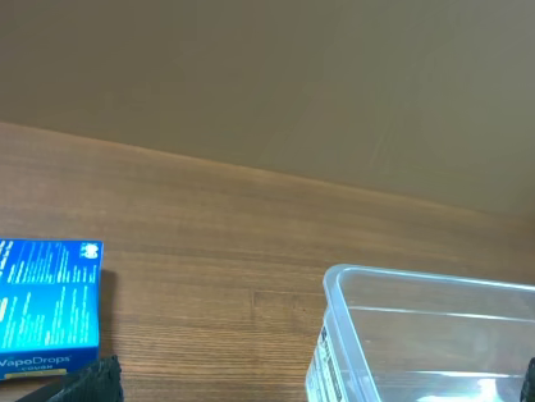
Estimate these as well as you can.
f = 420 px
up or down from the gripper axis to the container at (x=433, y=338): down
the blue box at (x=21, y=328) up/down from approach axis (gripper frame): 8.9 centimeters down
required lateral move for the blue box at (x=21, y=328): left
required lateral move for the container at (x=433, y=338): right
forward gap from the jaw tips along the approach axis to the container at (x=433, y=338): 19.5 centimeters
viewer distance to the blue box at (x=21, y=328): 24.7 centimeters
